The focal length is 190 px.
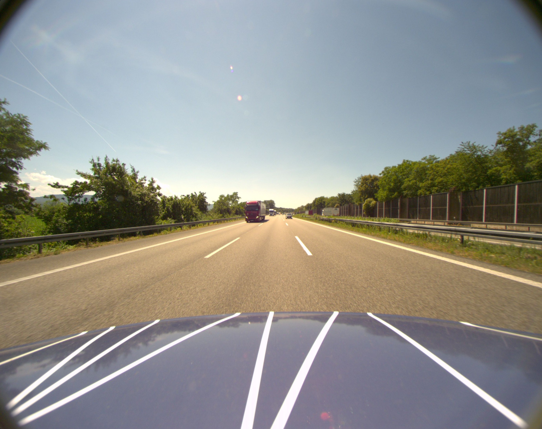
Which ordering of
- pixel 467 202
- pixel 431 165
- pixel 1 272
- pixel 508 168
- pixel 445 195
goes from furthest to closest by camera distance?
pixel 431 165 > pixel 445 195 > pixel 467 202 > pixel 508 168 > pixel 1 272

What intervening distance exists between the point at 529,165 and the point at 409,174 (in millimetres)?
25628

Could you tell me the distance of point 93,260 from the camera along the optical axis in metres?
7.26

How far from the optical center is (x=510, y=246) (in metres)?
7.29

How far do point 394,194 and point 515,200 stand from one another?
102 ft

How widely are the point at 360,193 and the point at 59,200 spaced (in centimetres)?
6945

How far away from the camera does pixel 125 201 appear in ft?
51.4

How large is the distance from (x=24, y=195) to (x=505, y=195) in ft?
142

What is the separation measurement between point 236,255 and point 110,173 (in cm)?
1394

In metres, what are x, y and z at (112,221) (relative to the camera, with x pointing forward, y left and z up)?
(14.67, 12.32, -0.39)

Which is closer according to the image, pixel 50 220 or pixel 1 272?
pixel 1 272

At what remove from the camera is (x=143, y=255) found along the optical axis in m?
8.21

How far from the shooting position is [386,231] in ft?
43.6

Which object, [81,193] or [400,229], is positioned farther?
[81,193]

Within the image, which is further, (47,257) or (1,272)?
(47,257)

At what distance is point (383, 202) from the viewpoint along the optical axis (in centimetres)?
5146

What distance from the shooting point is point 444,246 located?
8.27 metres

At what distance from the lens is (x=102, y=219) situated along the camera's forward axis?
1478 centimetres

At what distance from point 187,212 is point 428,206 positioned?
4213 centimetres

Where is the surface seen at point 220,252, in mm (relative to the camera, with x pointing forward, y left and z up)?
(8481, 2311, -1583)

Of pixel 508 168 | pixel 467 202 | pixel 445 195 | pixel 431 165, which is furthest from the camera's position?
pixel 431 165

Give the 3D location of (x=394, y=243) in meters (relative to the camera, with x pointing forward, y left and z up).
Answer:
(9.66, -6.22, -1.37)

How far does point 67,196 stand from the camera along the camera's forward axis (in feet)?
42.6
